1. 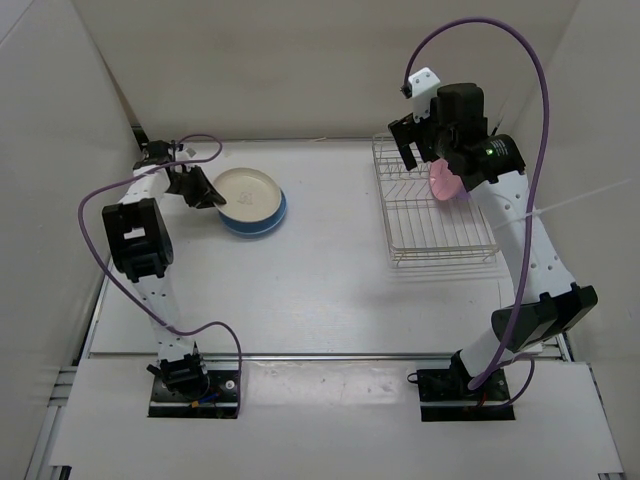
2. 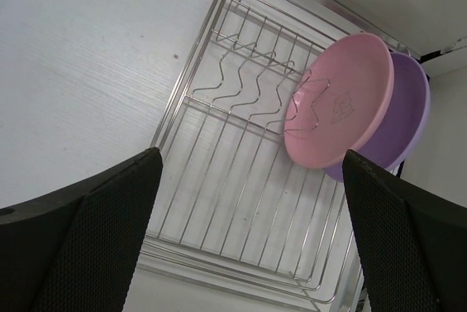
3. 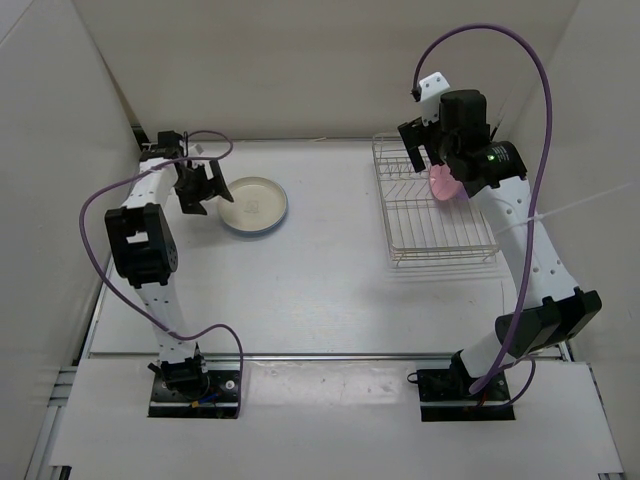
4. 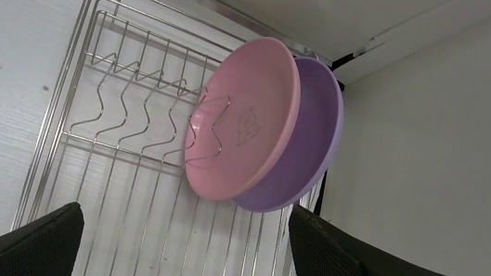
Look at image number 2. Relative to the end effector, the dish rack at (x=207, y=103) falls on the left.
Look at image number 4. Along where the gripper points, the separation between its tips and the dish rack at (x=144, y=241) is 5.9 inches.
